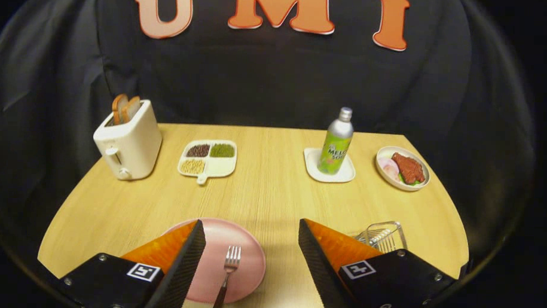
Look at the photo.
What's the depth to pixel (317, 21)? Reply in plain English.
Relative to the camera, pixel (317, 21) sits at a depth of 48.6 centimeters.
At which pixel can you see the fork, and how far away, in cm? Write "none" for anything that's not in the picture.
(225, 282), 26.1 centimeters
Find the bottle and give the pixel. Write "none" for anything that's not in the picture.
(336, 142)
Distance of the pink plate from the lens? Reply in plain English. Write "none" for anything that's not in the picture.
From where the picture was taken, the pink plate is about 31.3 centimeters away.
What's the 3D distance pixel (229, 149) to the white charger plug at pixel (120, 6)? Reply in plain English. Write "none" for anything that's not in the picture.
none
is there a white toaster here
Yes.
